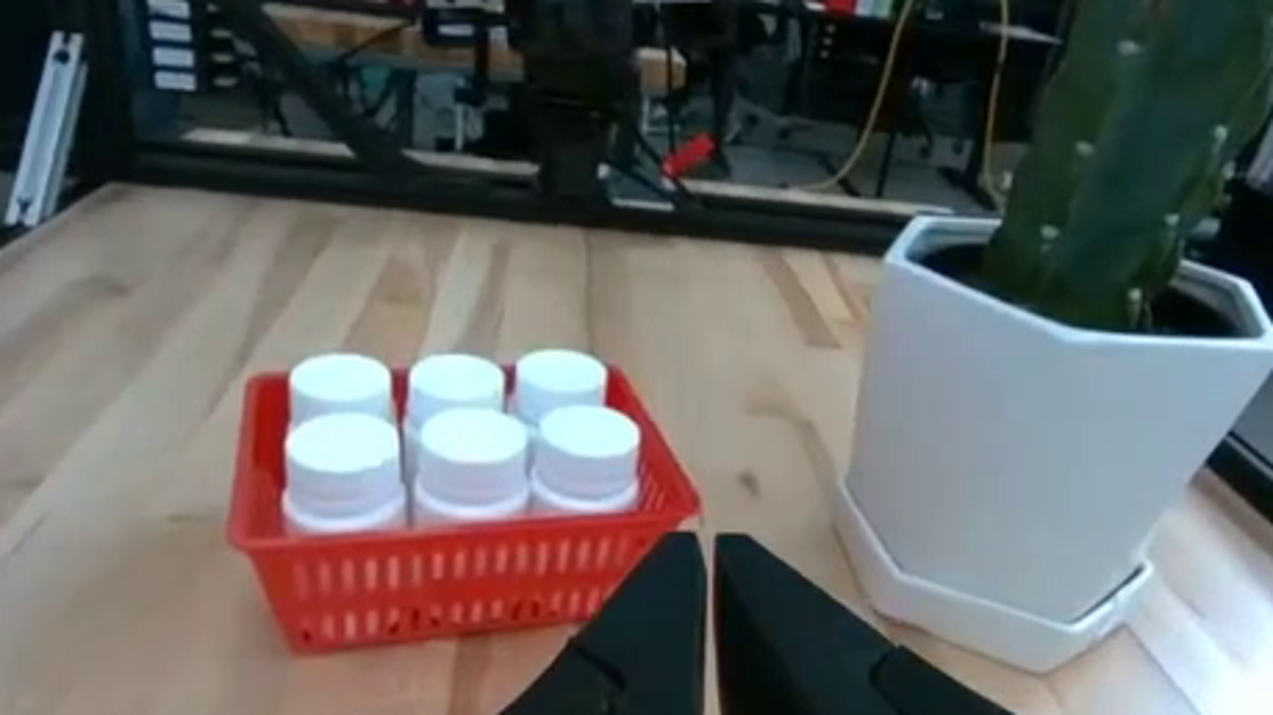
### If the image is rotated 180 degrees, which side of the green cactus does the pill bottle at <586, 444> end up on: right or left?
right

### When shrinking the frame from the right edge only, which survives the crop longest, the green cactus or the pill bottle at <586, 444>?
the pill bottle

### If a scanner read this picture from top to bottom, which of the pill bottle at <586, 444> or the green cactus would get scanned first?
the green cactus

